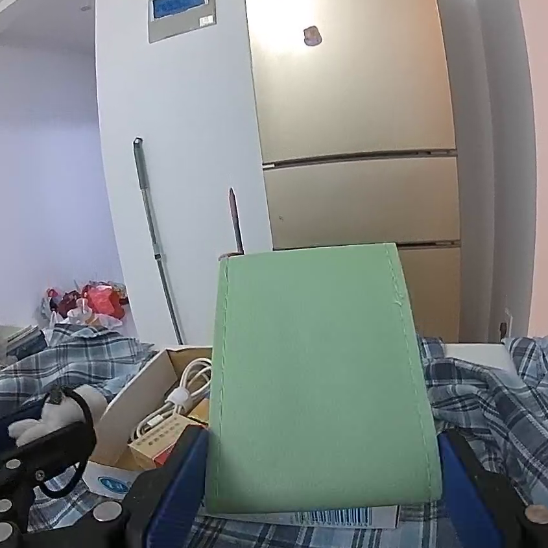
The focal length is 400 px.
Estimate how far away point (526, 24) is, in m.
0.78
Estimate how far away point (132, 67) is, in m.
1.36
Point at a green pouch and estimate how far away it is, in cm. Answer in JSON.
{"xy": [321, 377], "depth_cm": 12.4}
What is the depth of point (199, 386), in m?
0.38
